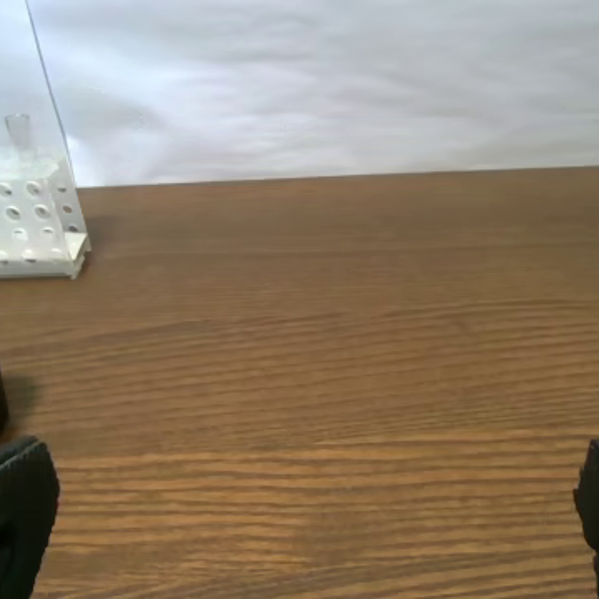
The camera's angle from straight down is 55°.
